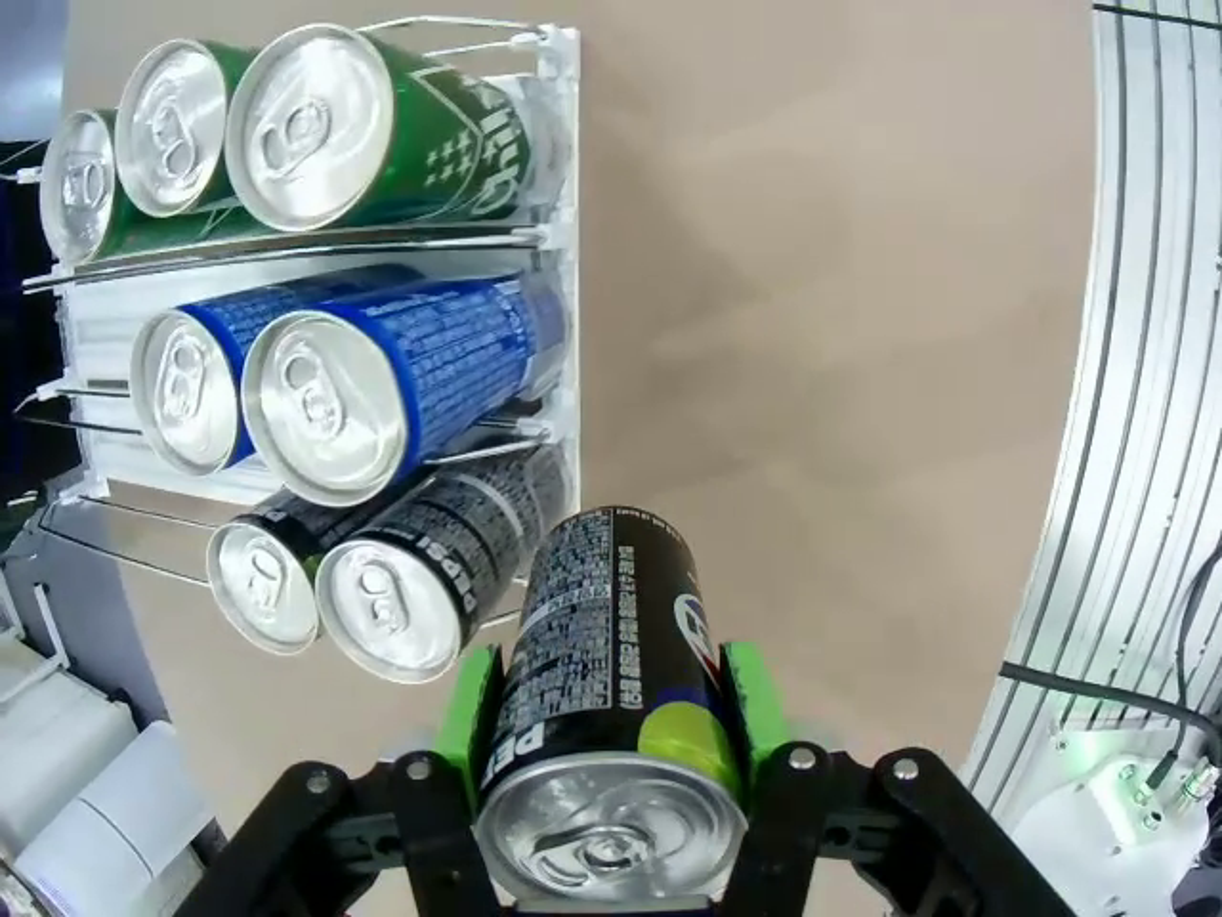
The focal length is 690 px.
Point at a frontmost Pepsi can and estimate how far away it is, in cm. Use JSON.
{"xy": [363, 383], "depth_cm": 16.1}
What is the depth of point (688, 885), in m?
0.111
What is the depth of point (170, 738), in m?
1.863
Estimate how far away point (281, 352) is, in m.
0.163
